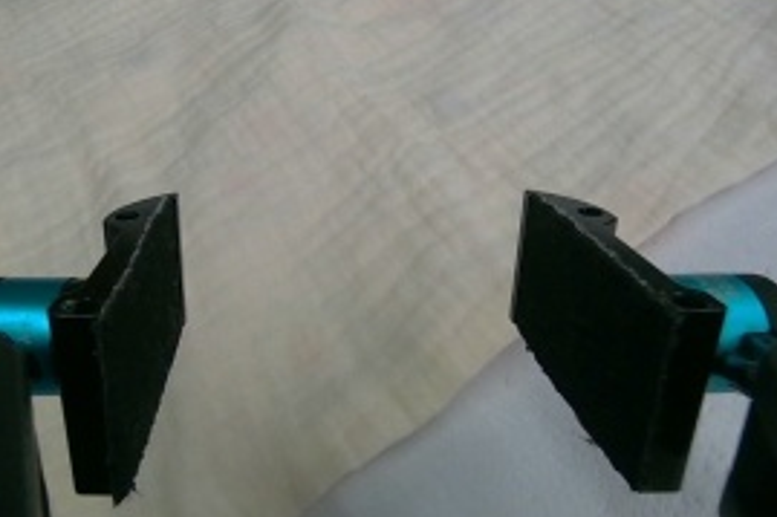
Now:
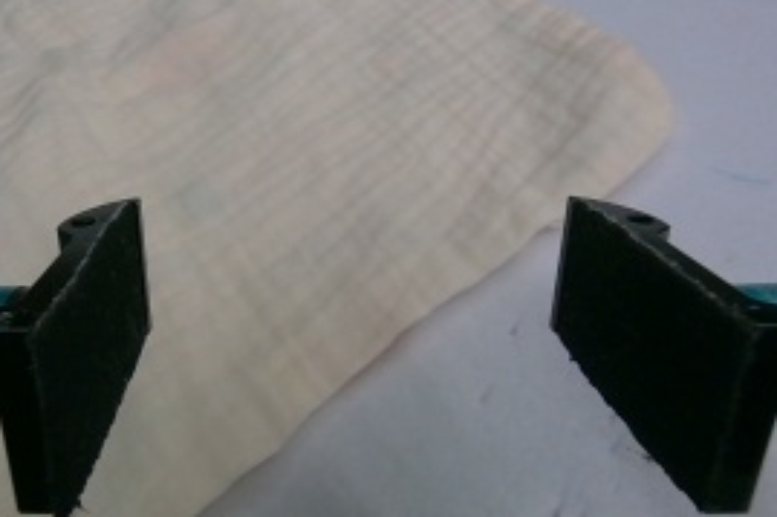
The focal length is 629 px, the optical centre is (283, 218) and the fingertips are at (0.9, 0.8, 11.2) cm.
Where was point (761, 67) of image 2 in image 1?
out of view
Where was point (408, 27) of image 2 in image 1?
out of view
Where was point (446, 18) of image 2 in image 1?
out of view
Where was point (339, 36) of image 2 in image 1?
out of view
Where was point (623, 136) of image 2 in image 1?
out of view
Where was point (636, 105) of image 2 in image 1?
out of view
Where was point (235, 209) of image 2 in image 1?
[485, 112]
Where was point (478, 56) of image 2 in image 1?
[703, 1]
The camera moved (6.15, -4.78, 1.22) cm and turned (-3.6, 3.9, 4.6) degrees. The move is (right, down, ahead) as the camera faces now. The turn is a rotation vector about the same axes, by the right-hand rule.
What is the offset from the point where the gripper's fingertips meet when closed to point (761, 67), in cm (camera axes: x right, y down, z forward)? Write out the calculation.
Same point in image 1: out of view, so can't triangulate
Depth ≈ 19.7 cm
Right of the camera = (x - centre x) · depth / focal length = (761 - 283) · 19.7 / 629 = 15.0 cm
Down from the camera = (y - centre y) · depth / focal length = (67 - 218) · 19.7 / 629 = -4.7 cm
From the fingertips = (right, down, depth) - fingertips = (15.0, -4.7, 19.7) - (0.9, 0.8, 11.2) = (14.1, -5.5, 8.5) cm
Would the fingertips close on that exact spot? no
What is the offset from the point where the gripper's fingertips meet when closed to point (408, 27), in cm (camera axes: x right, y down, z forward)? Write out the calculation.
Same point in image 1: out of view, so can't triangulate
Depth ≈ 22.5 cm
Right of the camera = (x - centre x) · depth / focal length = (408 - 283) · 22.5 / 629 = 4.5 cm
Down from the camera = (y - centre y) · depth / focal length = (27 - 218) · 22.5 / 629 = -6.8 cm
From the fingertips = (right, down, depth) - fingertips = (4.5, -6.8, 22.5) - (0.9, 0.8, 11.2) = (3.6, -7.6, 11.3) cm
Would the fingertips close on that exact spot? no
